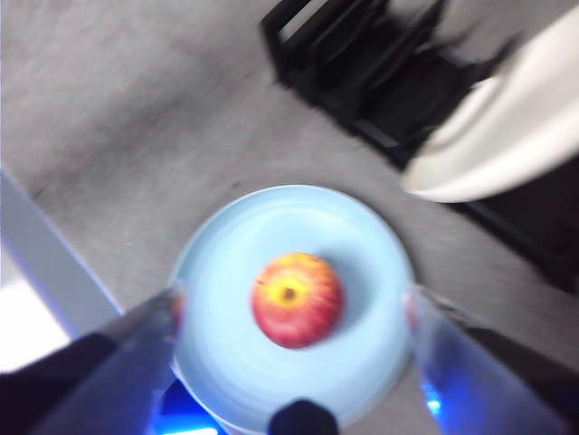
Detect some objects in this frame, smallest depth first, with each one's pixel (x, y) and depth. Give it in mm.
1. red apple: [297, 300]; 281 mm
2. light blue plate: [223, 357]; 337 mm
3. black dish rack: [387, 82]; 385 mm

